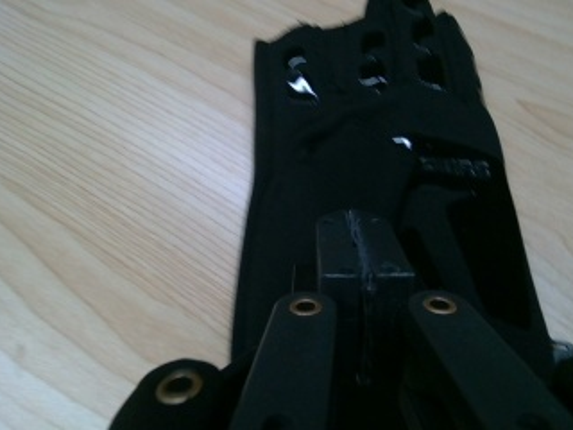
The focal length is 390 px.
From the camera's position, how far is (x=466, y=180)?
13.3 centimetres

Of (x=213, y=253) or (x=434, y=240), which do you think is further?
(x=213, y=253)

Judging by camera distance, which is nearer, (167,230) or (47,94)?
(167,230)

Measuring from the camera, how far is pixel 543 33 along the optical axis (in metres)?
0.185

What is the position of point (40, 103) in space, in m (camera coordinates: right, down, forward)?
(-0.110, -0.050, 0.182)

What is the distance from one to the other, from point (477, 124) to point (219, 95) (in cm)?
11.1

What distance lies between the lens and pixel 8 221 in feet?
0.512

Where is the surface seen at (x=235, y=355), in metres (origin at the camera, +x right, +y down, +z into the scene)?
(-0.014, 0.040, 0.112)

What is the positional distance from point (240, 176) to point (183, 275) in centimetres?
4.4

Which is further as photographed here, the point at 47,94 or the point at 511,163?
the point at 47,94

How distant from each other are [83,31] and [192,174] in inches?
4.24

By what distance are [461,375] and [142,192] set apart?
13.7 centimetres

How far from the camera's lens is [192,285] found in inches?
5.50

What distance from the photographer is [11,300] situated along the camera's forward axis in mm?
142

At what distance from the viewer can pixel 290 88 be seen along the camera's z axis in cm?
16.3

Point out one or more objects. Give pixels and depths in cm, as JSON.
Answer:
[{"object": "black perforated glove", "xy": [385, 169], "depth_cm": 13.6}]

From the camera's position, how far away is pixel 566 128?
0.159 meters

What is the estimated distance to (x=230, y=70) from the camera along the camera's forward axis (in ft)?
0.605
